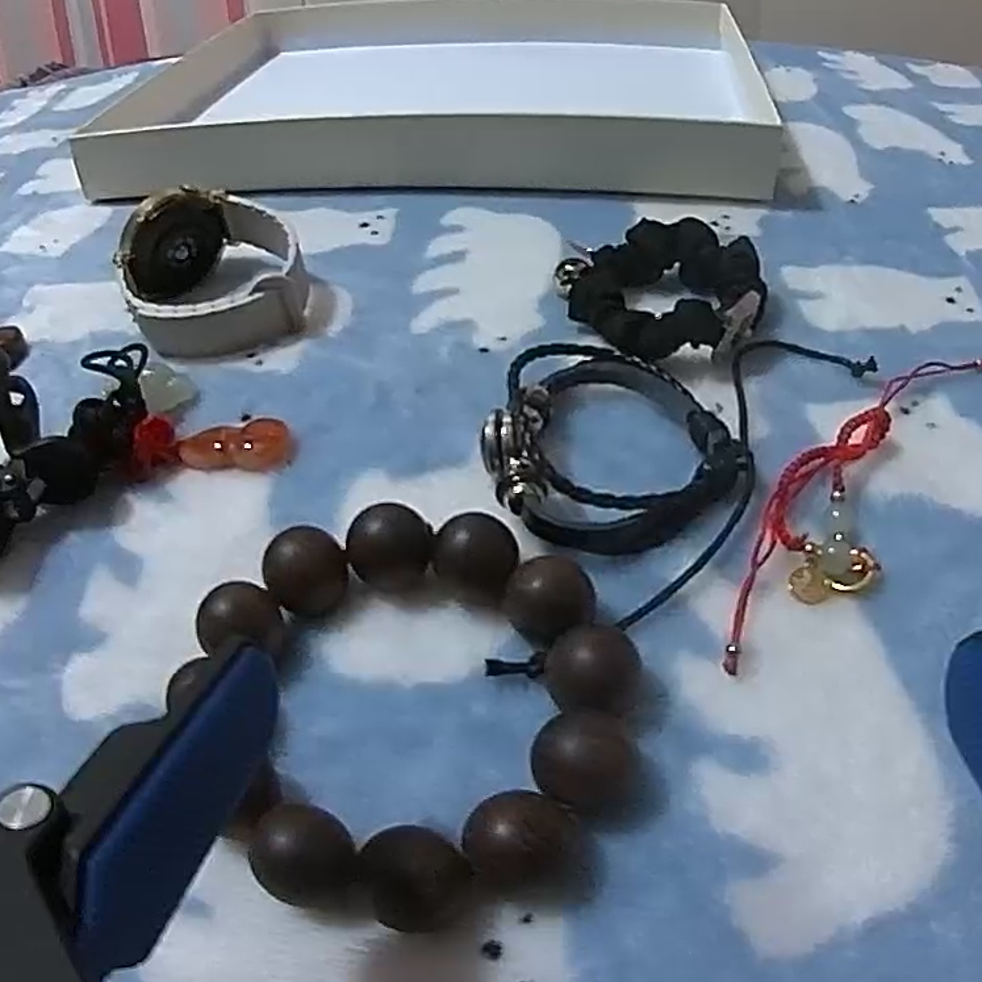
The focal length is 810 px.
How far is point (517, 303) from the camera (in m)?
0.26
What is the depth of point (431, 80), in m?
0.44
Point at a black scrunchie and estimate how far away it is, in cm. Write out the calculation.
Location: (718, 270)
Edges: (568, 306), (761, 268)
Apparent span = √((761 − 568)² + (306 − 268)²) = 197 px
Actual span ≈ 6.3 cm
Depth = focal length × actual span ÷ apparent span = 810 × 6.3 ÷ 197 = 25.9 cm
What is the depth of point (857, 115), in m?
0.41
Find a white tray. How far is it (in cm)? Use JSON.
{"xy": [521, 92], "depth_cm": 42.3}
